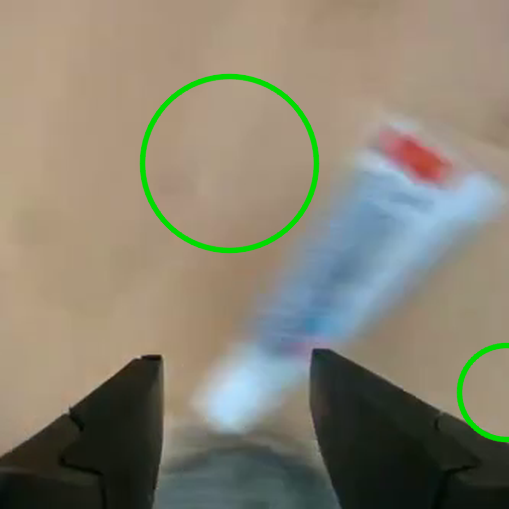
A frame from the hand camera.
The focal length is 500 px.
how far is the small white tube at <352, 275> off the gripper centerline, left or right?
Roughly 4.2 cm to the right.
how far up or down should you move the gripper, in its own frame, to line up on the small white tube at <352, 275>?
Shift 0.4 cm up to line up.
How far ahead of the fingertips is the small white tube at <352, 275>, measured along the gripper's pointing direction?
5.1 cm more.
